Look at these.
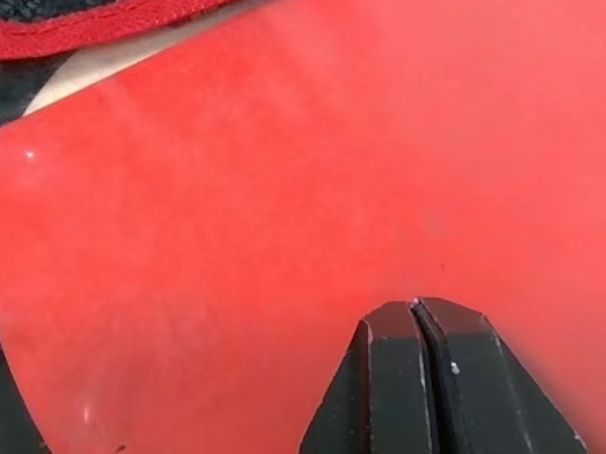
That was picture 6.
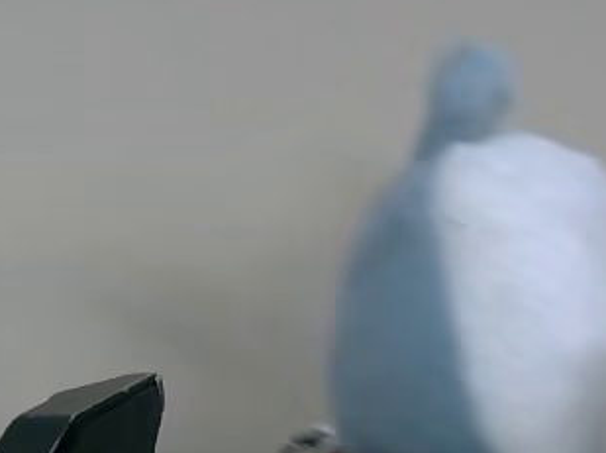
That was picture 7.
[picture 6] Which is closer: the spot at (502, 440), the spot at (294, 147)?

the spot at (502, 440)

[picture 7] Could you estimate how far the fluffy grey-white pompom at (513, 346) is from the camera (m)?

0.113 m

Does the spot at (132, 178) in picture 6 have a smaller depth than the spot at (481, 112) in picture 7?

yes

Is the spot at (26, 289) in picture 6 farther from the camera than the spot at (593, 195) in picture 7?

no

